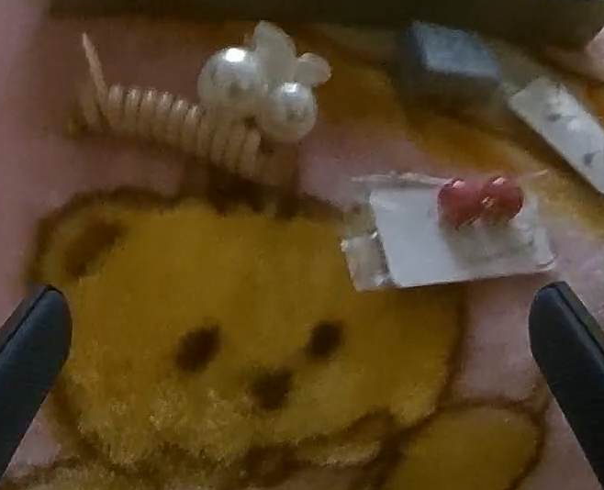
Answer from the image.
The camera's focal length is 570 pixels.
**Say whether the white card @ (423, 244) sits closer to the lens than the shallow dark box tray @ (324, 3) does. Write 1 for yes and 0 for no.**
1

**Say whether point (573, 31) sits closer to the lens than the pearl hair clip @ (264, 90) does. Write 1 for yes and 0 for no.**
0

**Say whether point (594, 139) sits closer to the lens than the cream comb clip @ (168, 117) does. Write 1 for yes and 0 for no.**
0

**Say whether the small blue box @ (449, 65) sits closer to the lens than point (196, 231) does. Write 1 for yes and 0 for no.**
0

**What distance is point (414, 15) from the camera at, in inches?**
About 9.6 inches from the camera.

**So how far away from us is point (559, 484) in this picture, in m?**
I'd say 0.181 metres.

